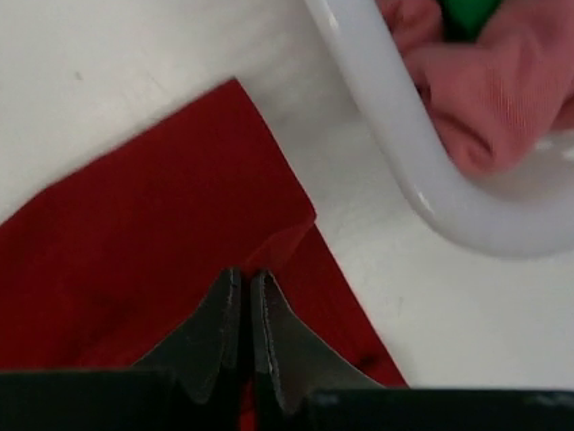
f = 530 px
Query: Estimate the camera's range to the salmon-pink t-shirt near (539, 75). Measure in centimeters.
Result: 14.5 cm
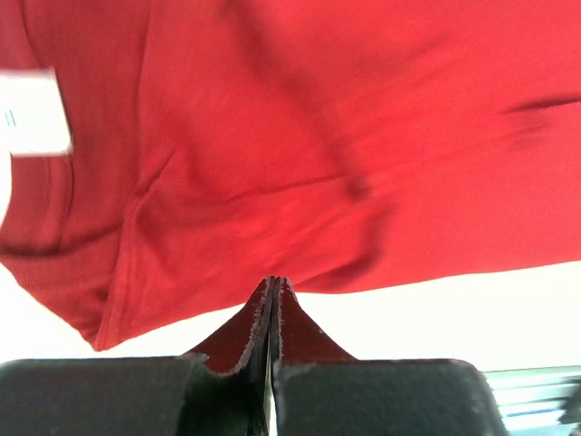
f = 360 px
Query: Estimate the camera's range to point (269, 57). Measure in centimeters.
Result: 14.9 cm
